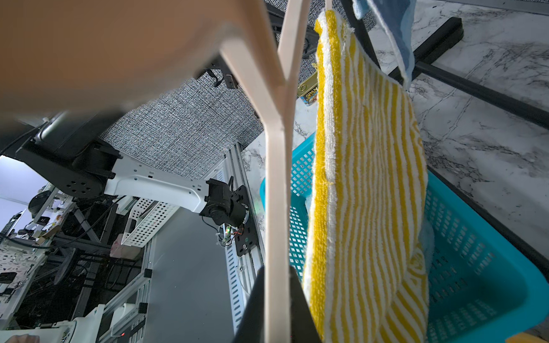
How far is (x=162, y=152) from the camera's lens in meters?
0.784

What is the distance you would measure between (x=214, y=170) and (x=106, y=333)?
2.157 ft

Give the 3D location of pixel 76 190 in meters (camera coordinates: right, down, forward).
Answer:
(-0.363, 0.032, 0.394)

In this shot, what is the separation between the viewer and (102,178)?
40.7 centimetres

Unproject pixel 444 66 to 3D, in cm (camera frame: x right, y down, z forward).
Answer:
(37.2, -21.3, 44.4)

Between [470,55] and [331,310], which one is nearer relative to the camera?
[331,310]

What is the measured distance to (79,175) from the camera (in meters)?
0.373

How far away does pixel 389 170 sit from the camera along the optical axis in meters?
0.227

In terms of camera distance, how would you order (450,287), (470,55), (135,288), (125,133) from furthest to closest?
(135,288), (125,133), (470,55), (450,287)

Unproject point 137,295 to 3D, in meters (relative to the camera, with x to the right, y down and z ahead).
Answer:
(-0.508, 0.429, 0.812)

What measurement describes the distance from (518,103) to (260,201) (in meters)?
0.555

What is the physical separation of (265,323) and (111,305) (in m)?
1.113

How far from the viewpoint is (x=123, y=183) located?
0.428 m

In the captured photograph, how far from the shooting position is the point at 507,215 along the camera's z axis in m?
0.297

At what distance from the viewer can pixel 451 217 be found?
0.271 metres

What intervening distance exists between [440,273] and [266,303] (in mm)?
365

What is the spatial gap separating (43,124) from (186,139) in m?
0.456

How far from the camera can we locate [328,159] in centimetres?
16.1

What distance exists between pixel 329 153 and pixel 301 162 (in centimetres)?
30.7

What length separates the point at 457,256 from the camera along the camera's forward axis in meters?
0.304

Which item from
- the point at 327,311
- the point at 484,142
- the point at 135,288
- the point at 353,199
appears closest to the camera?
the point at 327,311

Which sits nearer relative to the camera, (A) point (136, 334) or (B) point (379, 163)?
(B) point (379, 163)

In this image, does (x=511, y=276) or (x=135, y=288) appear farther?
(x=135, y=288)
